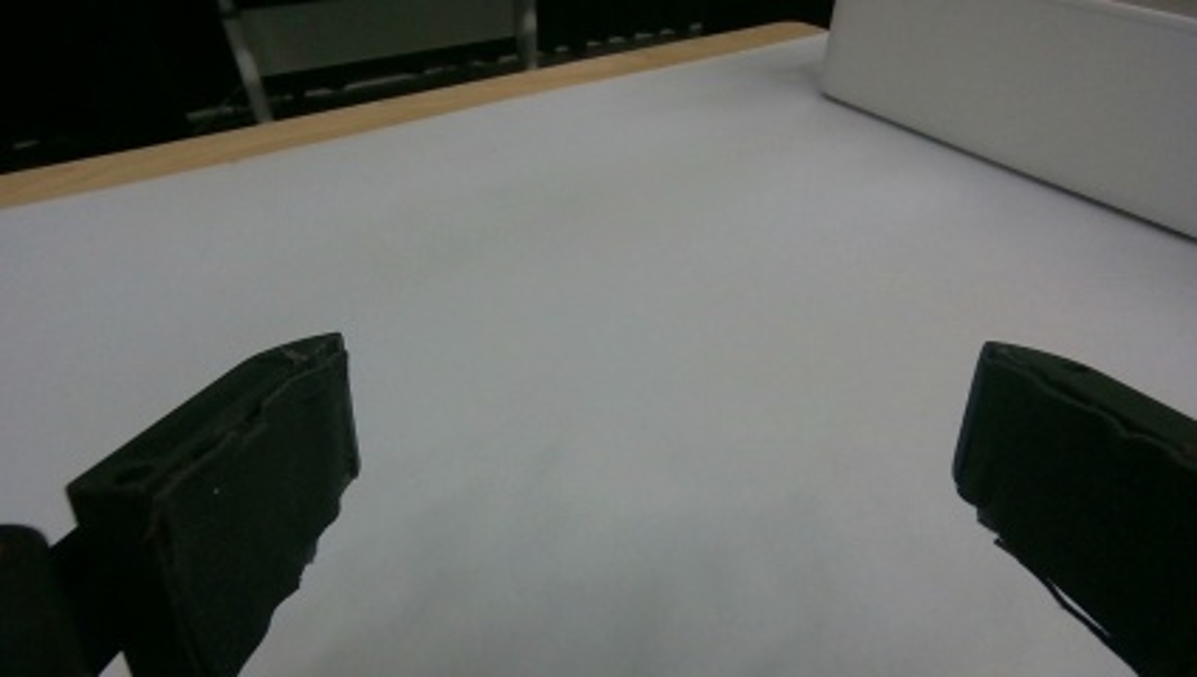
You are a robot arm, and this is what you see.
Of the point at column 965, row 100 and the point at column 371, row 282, the point at column 371, row 282 is lower.
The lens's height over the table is 16.5 cm.
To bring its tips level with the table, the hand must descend 9.0 cm.
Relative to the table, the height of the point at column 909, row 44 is 5.3 cm.
